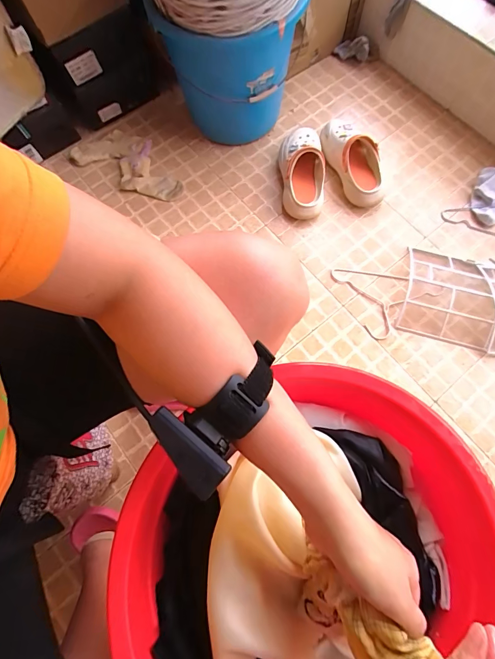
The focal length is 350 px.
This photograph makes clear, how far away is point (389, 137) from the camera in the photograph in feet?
3.234

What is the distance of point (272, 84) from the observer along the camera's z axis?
836mm

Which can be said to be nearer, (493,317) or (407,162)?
(493,317)

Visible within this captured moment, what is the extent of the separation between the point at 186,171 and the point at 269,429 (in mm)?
933

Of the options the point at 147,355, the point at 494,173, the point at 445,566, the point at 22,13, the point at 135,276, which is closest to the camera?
the point at 135,276

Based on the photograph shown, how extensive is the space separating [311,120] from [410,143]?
0.988ft

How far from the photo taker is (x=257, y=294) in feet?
0.998

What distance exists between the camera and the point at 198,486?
0.257 m

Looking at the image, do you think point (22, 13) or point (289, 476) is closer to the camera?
point (289, 476)

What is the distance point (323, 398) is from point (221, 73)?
76.0 cm

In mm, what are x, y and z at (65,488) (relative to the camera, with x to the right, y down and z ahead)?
(-257, 224, 515)

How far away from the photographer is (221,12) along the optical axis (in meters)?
0.647

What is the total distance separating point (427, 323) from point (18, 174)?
0.852 meters

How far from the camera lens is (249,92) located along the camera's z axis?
826 millimetres

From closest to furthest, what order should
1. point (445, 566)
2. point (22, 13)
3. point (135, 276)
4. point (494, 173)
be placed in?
1. point (135, 276)
2. point (445, 566)
3. point (22, 13)
4. point (494, 173)

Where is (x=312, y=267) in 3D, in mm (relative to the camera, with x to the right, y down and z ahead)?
(172, -162, 894)

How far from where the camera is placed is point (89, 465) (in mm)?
599

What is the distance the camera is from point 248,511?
341 millimetres

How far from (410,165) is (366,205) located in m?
0.219

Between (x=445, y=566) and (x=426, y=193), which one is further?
(x=426, y=193)

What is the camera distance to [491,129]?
97.1cm

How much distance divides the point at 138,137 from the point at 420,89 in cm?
87.0

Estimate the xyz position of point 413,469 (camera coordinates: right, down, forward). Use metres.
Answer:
(0.206, 0.173, 0.429)
